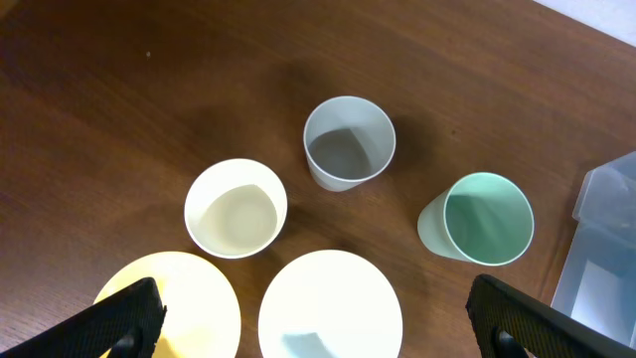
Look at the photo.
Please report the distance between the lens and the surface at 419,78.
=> 39.2cm
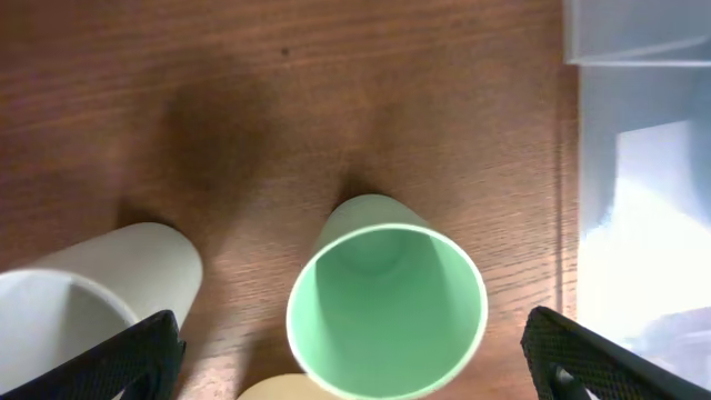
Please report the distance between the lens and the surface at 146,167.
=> 20.5cm
